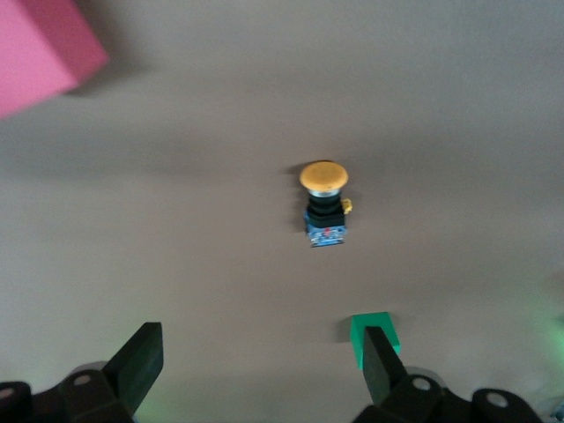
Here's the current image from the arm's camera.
Q: Pixel (300, 303) and the button: which of them is farther from the lens?
A: pixel (300, 303)
